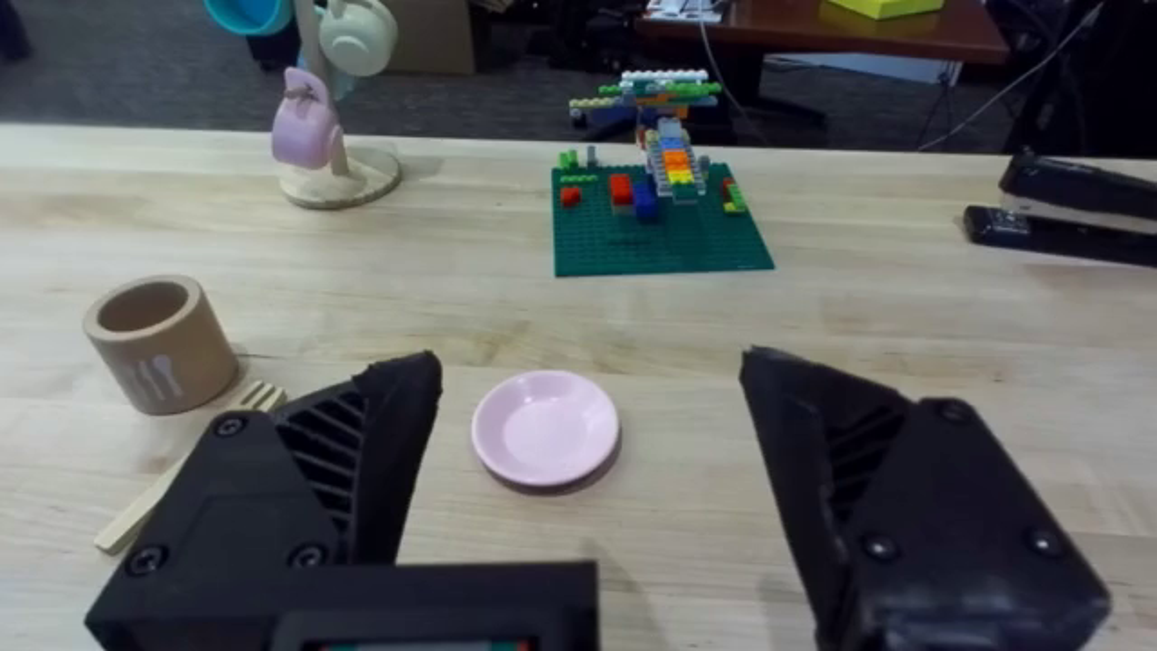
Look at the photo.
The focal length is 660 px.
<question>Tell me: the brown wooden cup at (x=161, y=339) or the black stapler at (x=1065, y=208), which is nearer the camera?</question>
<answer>the brown wooden cup</answer>
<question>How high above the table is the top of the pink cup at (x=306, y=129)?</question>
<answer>10.2 cm</answer>
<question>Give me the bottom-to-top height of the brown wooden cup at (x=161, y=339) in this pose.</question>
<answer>5.8 cm</answer>
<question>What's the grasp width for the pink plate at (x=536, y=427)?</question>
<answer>7.9 cm</answer>
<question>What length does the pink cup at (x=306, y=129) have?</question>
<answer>6.6 cm</answer>
